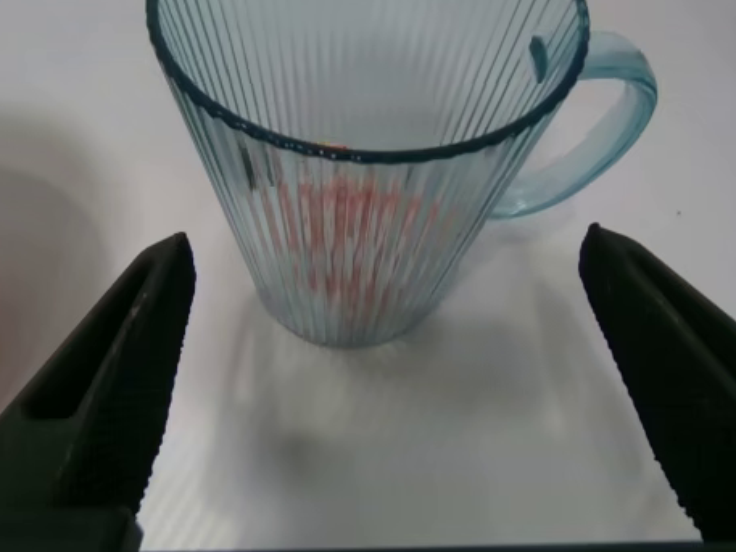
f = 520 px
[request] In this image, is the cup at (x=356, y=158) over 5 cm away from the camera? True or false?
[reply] True.
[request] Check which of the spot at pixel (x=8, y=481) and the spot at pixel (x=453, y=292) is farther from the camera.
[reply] spot at pixel (x=453, y=292)
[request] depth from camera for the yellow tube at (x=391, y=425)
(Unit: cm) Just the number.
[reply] Can't see any yellow tube.
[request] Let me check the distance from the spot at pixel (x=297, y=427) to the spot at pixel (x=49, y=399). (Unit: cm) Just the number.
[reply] 9.6
